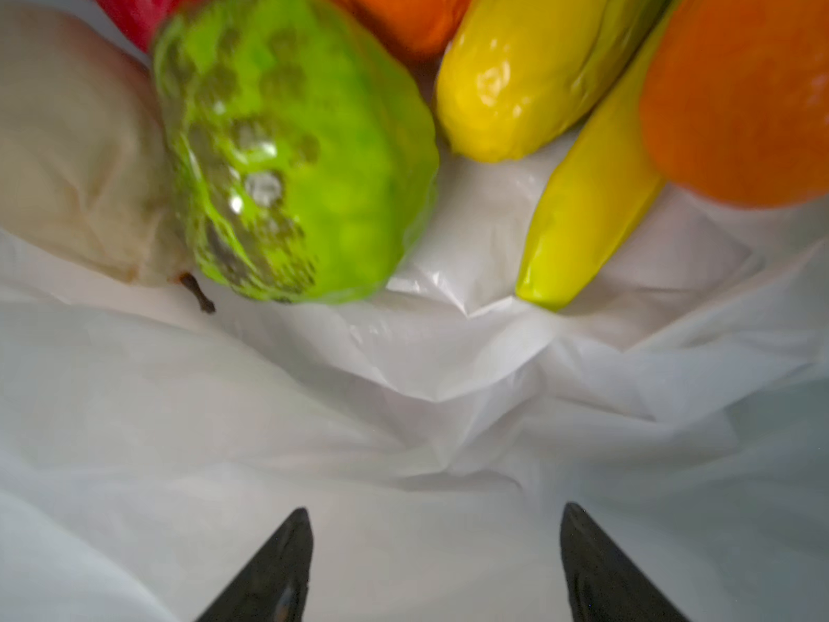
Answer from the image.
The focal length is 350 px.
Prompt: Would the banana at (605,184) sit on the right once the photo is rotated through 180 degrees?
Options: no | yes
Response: no

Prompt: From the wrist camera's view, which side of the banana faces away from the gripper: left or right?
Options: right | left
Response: right

